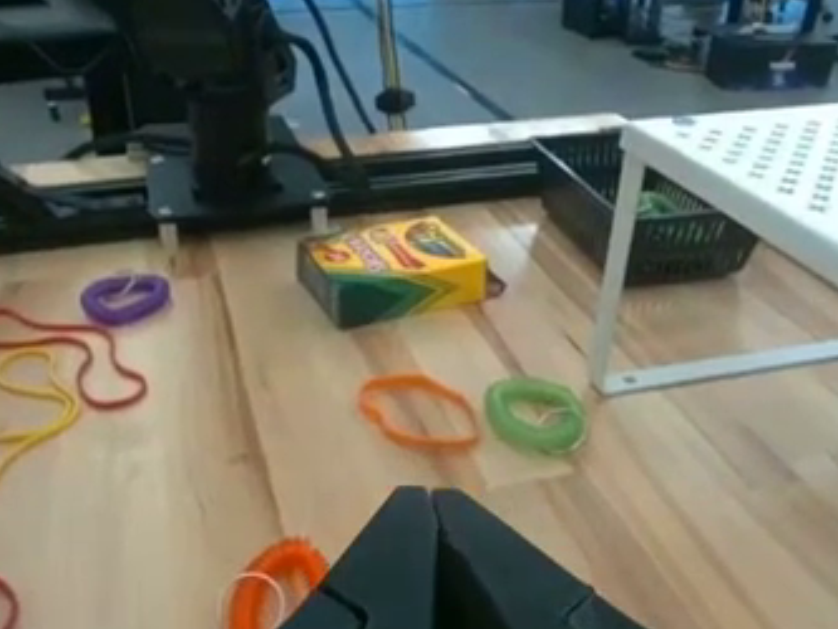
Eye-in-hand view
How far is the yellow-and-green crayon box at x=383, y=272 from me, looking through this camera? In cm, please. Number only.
47.2
